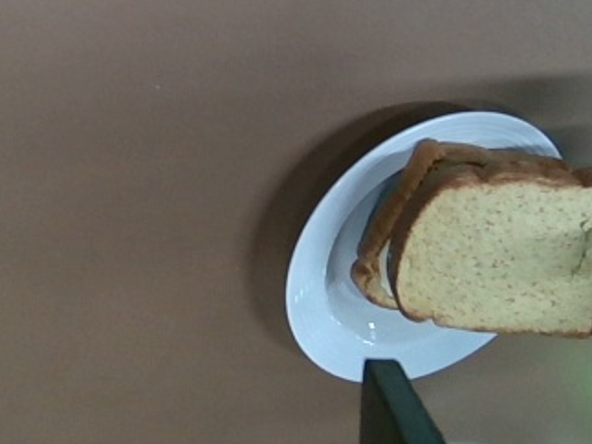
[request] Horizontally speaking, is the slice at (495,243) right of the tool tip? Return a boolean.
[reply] True
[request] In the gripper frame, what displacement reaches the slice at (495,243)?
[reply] 7.7 inches to the right, 1.4 inches down, 10.9 inches forward
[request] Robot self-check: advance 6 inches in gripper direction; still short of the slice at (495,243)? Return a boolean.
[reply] True
